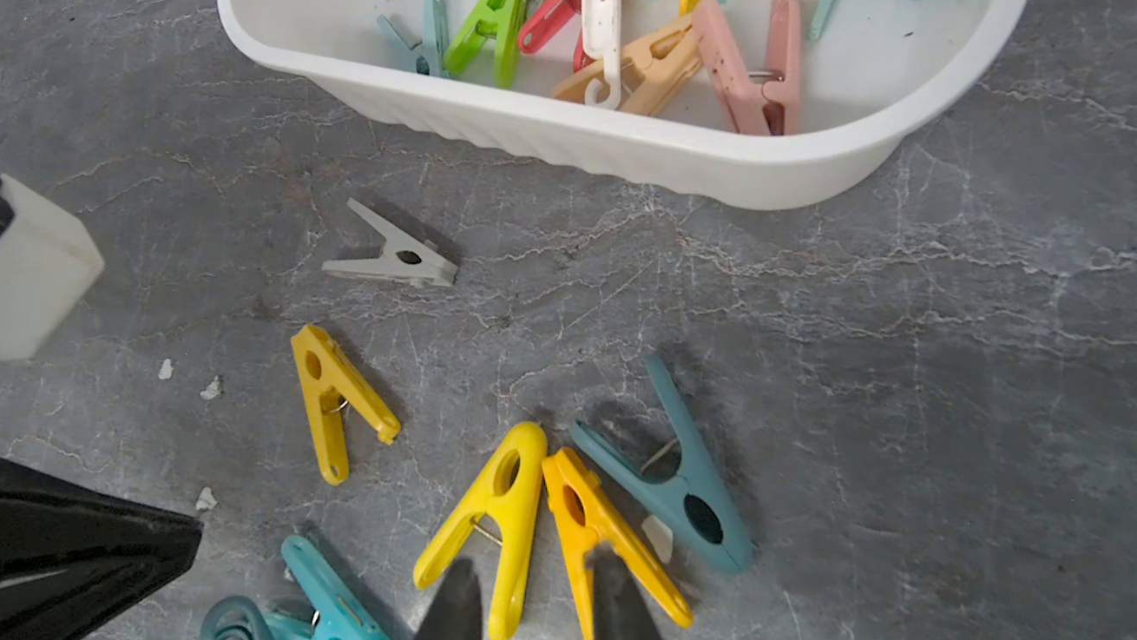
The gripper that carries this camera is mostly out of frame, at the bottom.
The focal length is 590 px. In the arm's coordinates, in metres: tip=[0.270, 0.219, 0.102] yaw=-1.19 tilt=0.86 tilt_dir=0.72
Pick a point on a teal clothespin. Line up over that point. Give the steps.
Teal clothespin: pixel (688, 500)
Where the gripper would land: (630, 550)
Gap right in the image: about 0.017 m
Gap up in the image: about 0.013 m
Image right, in the arm's axes = (cos(yaw), sin(yaw)) = (cos(-1.19), sin(-1.19)) = (0.372, -0.928)
Image up, in the arm's axes = (-sin(yaw), cos(yaw)) = (0.928, 0.372)
Move = gap right * image right + gap up * image up = 0.017 * (0.372, -0.928) + 0.013 * (0.928, 0.372) = (0.018, -0.011) m
Goal = tip + move = (0.270, 0.219) + (0.018, -0.011) = (0.288, 0.208) m
Distance to move = sqrt(0.018^2 + (-0.011)^2) = 0.021 m
Already lined up (within 0.02 m)? 0.021 >= 0.02, so no
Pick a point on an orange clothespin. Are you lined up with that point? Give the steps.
Orange clothespin: pixel (590, 522)
Where the gripper would land: (630, 550)
Gap right in the image: about -0.011 m
Gap up in the image: about 0.007 m
Image right, in the arm's axes = (cos(yaw), sin(yaw)) = (cos(-1.19), sin(-1.19)) = (0.372, -0.928)
Image up, in the arm's axes = (-sin(yaw), cos(yaw)) = (0.928, 0.372)
Move = gap right * image right + gap up * image up = -0.011 * (0.372, -0.928) + 0.007 * (0.928, 0.372) = (0.002, 0.013) m
Goal = tip + move = (0.270, 0.219) + (0.002, 0.013) = (0.272, 0.232) m
Distance to move = sqrt(0.002^2 + 0.013^2) = 0.013 m
Lined up (within 0.02 m)? 0.013 < 0.02, so yes
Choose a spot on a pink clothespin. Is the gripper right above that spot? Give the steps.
Pink clothespin: pixel (764, 106)
Where the gripper would land: (630, 550)
Gap right in the image: about 0.049 m
Gap up in the image: about 0.118 m
Image right, in the arm's axes = (cos(yaw), sin(yaw)) = (cos(-1.19), sin(-1.19)) = (0.372, -0.928)
Image up, in the arm's axes = (-sin(yaw), cos(yaw)) = (0.928, 0.372)
Move = gap right * image right + gap up * image up = 0.049 * (0.372, -0.928) + 0.118 * (0.928, 0.372) = (0.128, -0.002) m
Goal = tip + move = (0.270, 0.219) + (0.128, -0.002) = (0.398, 0.217) m
Distance to move = sqrt(0.128^2 + (-0.002)^2) = 0.128 m
Lined up (within 0.02 m)? 0.128 >= 0.02, so no
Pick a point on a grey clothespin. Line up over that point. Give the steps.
Grey clothespin: pixel (410, 261)
Where the gripper would land: (630, 550)
Gap right in the image: about -0.080 m
Gap up in the image: about 0.090 m
Image right, in the arm's axes = (cos(yaw), sin(yaw)) = (cos(-1.19), sin(-1.19)) = (0.372, -0.928)
Image up, in the arm's axes = (-sin(yaw), cos(yaw)) = (0.928, 0.372)
Move = gap right * image right + gap up * image up = -0.080 * (0.372, -0.928) + 0.090 * (0.928, 0.372) = (0.054, 0.108) m
Goal = tip + move = (0.270, 0.219) + (0.054, 0.108) = (0.324, 0.327) m
Distance to move = sqrt(0.054^2 + 0.108^2) = 0.121 m
Already lined up (within 0.02 m)? 0.121 >= 0.02, so no
